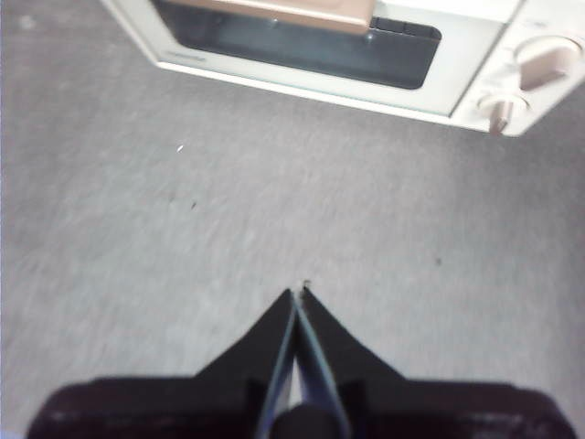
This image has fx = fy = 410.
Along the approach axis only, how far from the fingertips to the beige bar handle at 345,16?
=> approximately 0.148 m
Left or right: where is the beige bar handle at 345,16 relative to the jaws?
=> right
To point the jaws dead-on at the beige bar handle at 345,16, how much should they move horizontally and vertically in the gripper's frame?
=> 0.027 m right, 0.095 m up
